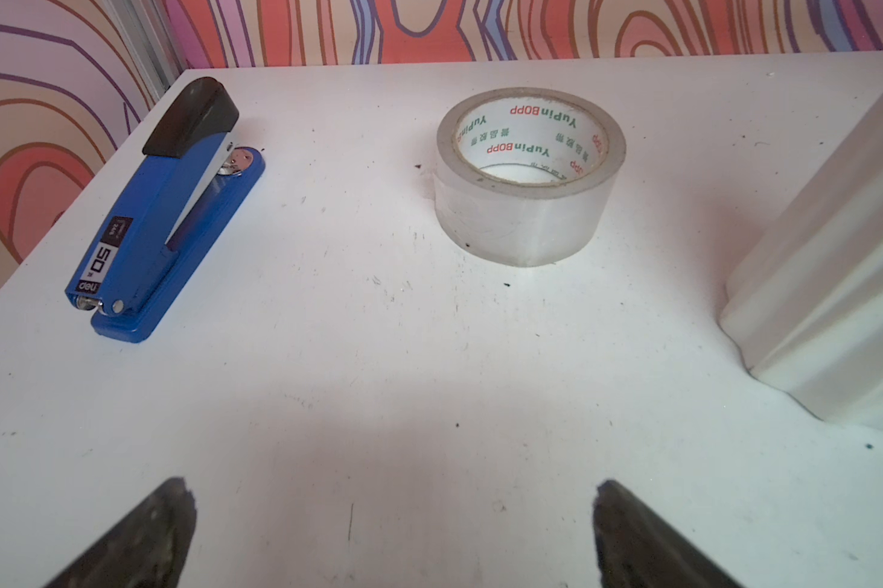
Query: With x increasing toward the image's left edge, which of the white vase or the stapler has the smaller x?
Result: the white vase
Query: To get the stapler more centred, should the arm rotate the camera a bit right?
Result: no
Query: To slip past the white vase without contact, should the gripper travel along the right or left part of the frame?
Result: left
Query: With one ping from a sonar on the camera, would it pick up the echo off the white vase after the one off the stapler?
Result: no
